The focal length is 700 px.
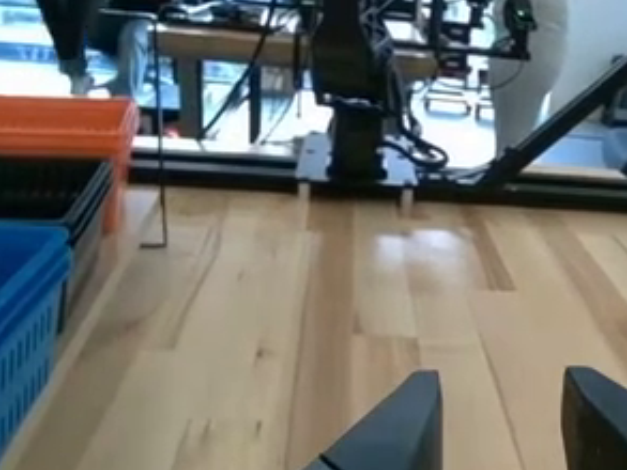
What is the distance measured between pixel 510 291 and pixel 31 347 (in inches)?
14.23

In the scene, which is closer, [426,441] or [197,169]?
[426,441]

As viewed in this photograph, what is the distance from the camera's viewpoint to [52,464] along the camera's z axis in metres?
0.352

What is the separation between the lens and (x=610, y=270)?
23.21 inches

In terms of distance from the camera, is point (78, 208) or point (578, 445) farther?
point (78, 208)

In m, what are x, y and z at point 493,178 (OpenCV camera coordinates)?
(0.199, -0.063, 0.750)

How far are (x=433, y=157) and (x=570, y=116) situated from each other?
0.157 metres

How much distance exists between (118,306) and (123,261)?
0.183ft

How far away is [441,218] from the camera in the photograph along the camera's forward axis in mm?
696

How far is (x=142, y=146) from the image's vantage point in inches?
32.36

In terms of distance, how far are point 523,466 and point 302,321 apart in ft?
0.642

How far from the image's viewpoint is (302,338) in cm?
46.8

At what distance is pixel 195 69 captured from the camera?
206.6cm

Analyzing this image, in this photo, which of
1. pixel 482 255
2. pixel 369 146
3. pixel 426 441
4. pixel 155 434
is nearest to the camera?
pixel 426 441

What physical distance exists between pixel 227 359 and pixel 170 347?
0.040 m

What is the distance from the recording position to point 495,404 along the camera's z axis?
1.305 ft

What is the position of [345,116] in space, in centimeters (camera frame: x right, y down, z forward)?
(3.6, -12.3, 73.5)

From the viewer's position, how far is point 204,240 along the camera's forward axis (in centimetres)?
62.5

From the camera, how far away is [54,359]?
35.8 cm

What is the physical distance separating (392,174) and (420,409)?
2.226ft

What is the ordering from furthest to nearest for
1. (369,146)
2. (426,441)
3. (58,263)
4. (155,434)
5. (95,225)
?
(369,146)
(95,225)
(155,434)
(58,263)
(426,441)

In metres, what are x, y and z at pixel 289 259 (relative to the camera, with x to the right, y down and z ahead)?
(-0.017, 0.021, 0.591)

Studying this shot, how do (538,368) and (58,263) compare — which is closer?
(58,263)
